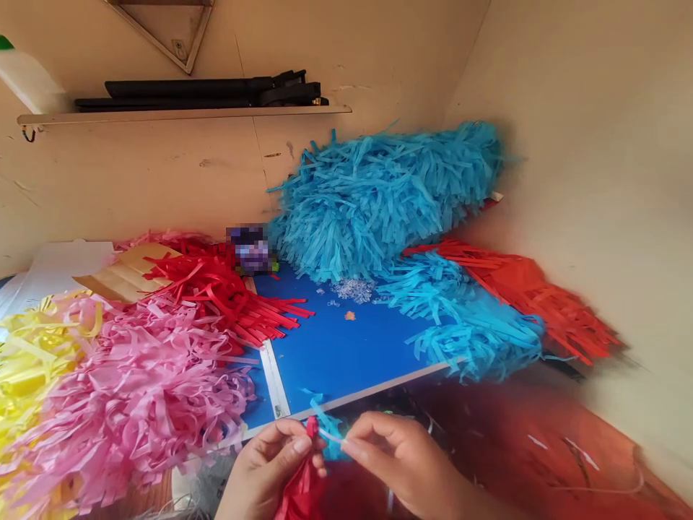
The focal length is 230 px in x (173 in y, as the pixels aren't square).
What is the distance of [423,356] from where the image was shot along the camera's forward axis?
41.6 centimetres

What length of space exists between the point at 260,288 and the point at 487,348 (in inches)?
18.47

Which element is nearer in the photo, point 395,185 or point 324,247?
point 395,185

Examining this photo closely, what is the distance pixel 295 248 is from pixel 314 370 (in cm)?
35.6

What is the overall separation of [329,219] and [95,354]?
1.782ft

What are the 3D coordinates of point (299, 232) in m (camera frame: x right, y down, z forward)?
(-0.121, -0.091, 0.562)

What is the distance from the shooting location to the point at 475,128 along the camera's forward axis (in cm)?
51.4

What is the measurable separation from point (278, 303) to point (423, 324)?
0.971ft

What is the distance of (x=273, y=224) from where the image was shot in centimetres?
63.1

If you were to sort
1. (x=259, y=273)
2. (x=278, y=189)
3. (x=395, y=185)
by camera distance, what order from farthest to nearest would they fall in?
(x=278, y=189) → (x=259, y=273) → (x=395, y=185)

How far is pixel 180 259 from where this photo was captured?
46.9 centimetres

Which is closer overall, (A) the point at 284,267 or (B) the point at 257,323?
(B) the point at 257,323

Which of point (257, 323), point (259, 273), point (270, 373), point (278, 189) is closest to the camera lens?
point (270, 373)

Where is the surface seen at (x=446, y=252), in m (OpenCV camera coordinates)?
(0.255, -0.025, 0.634)

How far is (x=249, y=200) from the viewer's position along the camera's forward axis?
0.593 meters

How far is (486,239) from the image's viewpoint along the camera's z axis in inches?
25.56

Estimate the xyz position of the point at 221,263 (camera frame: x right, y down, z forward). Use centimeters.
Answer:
(-28.2, 1.1, 48.2)

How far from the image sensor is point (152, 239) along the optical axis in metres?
0.528

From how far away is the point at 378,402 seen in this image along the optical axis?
0.379 metres

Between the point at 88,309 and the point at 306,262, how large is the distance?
0.429 metres

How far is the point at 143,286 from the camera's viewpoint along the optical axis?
1.470ft

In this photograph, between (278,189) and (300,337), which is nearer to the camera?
(300,337)

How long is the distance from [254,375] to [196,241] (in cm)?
47.1
